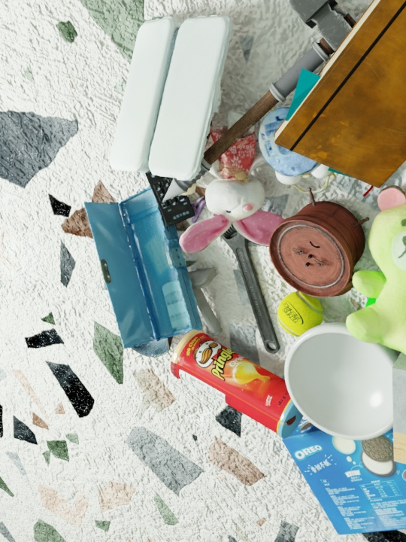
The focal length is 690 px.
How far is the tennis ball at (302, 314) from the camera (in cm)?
99.6
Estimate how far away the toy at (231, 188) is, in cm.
93.5
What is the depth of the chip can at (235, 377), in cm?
108.8
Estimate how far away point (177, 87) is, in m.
0.86
